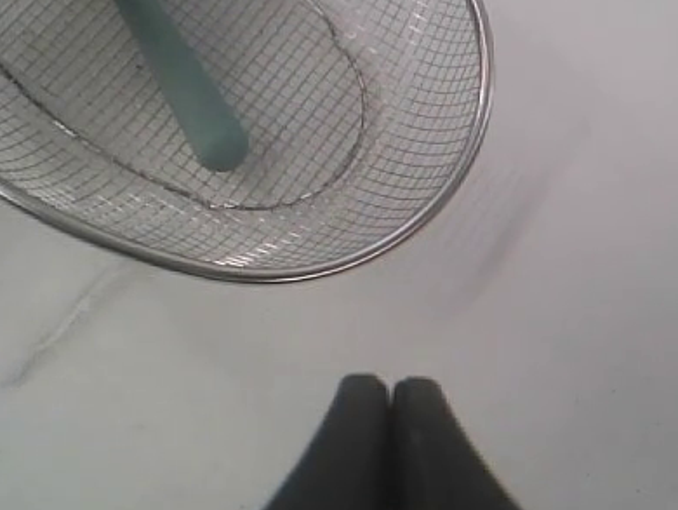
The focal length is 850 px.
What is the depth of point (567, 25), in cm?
45.0
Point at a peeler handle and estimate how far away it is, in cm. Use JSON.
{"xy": [209, 124], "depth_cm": 37.9}
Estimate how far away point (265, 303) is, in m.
0.39
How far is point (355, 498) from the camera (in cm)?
8.5
